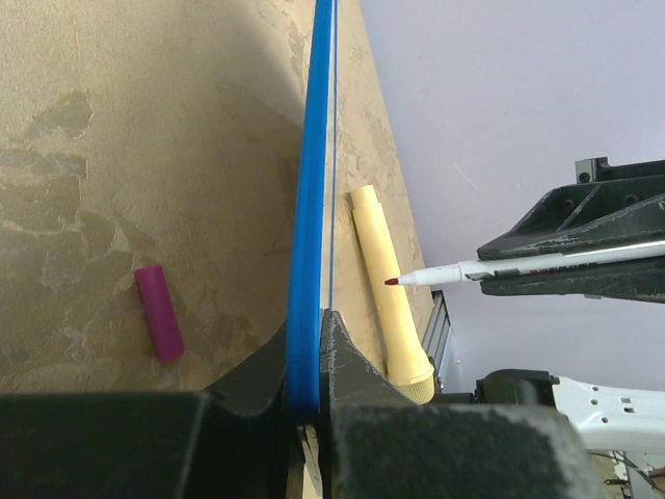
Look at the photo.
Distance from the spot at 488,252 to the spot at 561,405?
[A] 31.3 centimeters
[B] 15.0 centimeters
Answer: [A] 31.3 centimeters
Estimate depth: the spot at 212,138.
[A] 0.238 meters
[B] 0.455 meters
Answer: [A] 0.238 meters
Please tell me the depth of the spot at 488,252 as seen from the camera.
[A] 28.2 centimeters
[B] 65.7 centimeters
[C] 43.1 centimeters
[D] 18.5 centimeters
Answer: [D] 18.5 centimeters
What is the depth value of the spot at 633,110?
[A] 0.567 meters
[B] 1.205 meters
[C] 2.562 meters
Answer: [A] 0.567 meters
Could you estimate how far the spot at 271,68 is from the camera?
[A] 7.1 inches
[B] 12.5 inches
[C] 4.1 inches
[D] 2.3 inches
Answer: [B] 12.5 inches
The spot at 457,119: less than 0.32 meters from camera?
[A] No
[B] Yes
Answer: [A] No
